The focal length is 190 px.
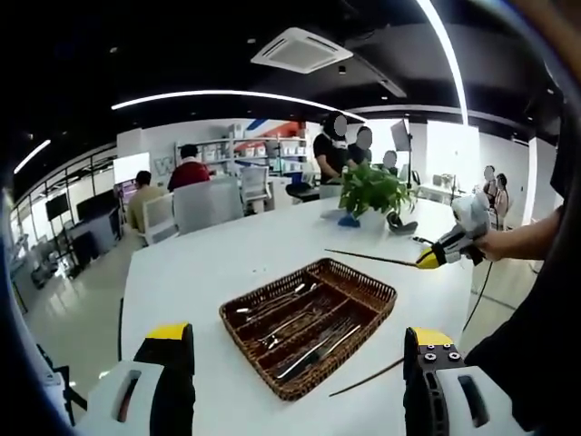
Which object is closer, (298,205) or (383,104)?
(298,205)

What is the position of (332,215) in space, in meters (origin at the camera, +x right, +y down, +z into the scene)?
(0.189, -0.106, 1.131)

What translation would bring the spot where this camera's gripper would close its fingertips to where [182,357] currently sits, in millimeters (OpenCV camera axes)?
(-52, 6, -63)

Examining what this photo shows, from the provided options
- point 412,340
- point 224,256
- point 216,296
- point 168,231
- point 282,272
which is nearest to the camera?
point 412,340

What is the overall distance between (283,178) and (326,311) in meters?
2.829

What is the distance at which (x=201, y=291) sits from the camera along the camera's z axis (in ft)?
1.600

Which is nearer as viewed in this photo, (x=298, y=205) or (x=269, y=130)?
(x=298, y=205)

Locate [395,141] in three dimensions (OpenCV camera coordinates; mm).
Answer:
(1155, -1129, 1942)

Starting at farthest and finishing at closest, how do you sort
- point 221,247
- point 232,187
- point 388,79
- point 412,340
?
point 388,79 → point 232,187 → point 221,247 → point 412,340

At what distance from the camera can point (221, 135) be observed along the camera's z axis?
390.4 centimetres

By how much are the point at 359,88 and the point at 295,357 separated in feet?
15.150

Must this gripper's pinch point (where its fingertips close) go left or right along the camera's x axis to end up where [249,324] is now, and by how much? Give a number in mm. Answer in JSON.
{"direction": "left", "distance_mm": 104}

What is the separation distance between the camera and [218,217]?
1.183 m

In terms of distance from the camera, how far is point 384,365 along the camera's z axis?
27.4 centimetres

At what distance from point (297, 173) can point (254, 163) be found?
3.571 feet

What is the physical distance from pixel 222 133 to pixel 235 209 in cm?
375.7

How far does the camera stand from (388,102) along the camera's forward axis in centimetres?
368.0

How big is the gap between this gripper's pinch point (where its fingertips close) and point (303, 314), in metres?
0.321

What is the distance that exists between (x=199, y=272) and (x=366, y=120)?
593.3 cm

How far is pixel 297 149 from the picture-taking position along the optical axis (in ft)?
16.208

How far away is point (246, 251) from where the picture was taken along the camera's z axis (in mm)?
727

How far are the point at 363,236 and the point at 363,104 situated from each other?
4.880 m

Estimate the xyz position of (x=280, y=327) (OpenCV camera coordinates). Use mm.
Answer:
(-45, 204, 379)

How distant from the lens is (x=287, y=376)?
0.886 feet

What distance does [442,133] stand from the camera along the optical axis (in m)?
3.270

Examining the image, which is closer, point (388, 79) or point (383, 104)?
point (388, 79)

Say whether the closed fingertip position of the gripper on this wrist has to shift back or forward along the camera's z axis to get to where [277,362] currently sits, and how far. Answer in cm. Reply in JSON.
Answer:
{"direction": "forward", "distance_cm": 17.1}
